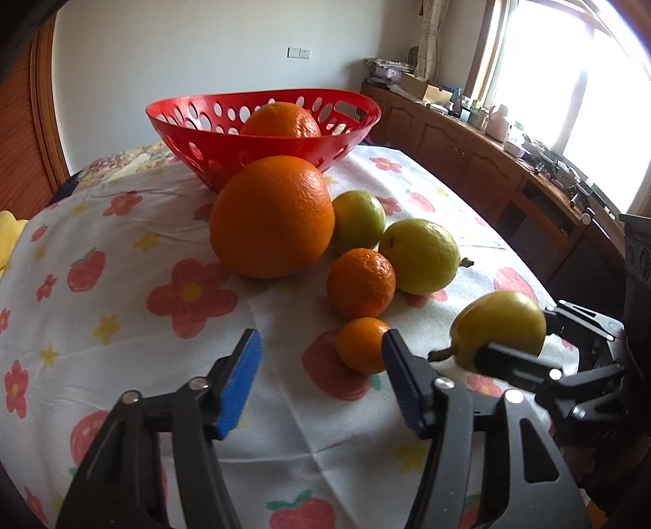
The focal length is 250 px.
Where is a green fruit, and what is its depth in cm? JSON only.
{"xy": [360, 217], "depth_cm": 17.4}
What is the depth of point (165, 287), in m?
0.159
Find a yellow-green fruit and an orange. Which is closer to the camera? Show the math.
Yellow-green fruit: at (421, 250), depth ≈ 15.7 cm
Orange: at (272, 217), depth ≈ 13.2 cm
Compare the depths: 13.2 < 15.7
Closer: orange
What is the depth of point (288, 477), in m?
0.095
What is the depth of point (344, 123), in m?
0.280
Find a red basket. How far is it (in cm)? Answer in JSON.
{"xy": [227, 151], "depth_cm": 15.3}
